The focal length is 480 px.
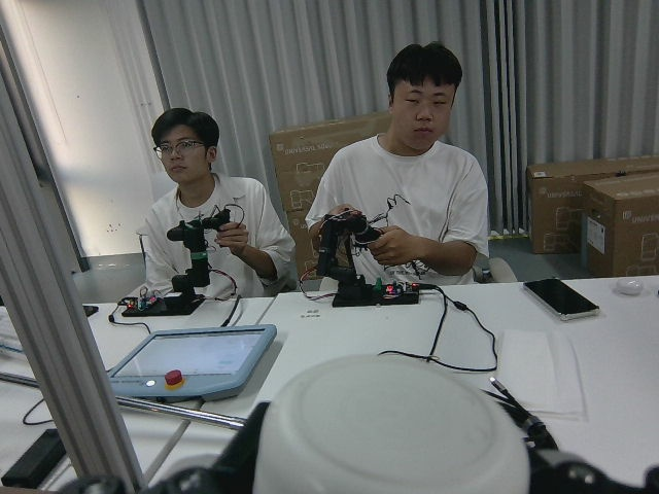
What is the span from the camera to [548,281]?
104.2 centimetres

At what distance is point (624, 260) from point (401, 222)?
1.56 metres

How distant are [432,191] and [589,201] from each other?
1.58 meters

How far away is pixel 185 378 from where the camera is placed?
858mm

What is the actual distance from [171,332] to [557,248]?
258.0 centimetres

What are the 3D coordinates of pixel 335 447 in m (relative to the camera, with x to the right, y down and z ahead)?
(0.001, 0.045, 0.108)

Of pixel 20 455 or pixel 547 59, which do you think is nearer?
pixel 20 455

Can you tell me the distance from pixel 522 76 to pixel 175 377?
2.92m

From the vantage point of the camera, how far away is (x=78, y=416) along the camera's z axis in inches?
18.98

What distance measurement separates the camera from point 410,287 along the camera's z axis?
1107 mm

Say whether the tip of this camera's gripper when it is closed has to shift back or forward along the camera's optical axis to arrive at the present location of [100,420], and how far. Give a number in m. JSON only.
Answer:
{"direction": "forward", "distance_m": 0.319}

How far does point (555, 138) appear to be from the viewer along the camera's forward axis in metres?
3.09

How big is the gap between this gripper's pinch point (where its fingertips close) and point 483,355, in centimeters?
74.6

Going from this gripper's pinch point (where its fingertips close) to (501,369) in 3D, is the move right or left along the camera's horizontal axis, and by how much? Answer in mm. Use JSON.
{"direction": "right", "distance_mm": 271}

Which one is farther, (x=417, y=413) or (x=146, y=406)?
(x=146, y=406)

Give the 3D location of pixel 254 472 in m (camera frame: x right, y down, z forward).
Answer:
(-0.019, 0.057, 0.121)

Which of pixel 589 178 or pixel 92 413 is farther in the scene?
pixel 589 178

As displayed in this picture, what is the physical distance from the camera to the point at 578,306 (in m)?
0.93

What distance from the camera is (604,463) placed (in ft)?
1.96

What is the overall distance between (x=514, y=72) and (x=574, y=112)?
461mm

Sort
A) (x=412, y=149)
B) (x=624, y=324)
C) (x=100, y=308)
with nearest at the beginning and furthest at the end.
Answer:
(x=624, y=324) < (x=100, y=308) < (x=412, y=149)

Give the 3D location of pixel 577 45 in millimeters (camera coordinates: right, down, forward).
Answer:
(1484, -1218, 2884)

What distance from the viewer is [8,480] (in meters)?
0.69

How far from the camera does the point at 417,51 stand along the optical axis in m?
1.24

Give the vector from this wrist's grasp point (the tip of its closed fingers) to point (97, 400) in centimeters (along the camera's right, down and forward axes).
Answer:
(-24.4, 9.5, 31.3)

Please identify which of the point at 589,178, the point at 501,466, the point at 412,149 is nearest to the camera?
the point at 501,466

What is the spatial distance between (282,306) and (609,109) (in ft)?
9.09
